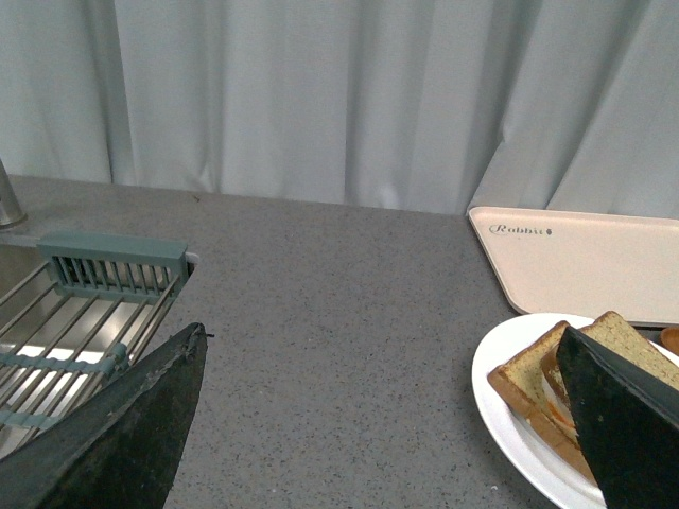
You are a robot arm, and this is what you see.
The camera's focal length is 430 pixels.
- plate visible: true
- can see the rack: true
